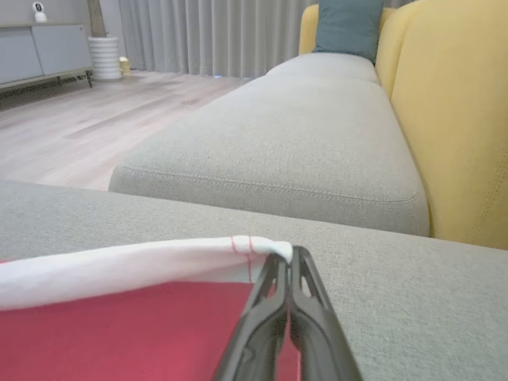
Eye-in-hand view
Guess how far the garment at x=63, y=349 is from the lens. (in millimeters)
The camera is 172 mm from the garment at x=63, y=349.
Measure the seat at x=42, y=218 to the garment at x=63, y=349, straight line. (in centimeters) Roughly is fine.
About 20 cm, straight-line.
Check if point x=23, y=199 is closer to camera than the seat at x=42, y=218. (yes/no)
no
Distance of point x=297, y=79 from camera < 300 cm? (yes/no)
yes
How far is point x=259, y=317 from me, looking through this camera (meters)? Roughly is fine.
About 0.07 m.
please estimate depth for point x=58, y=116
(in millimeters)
2156 mm.
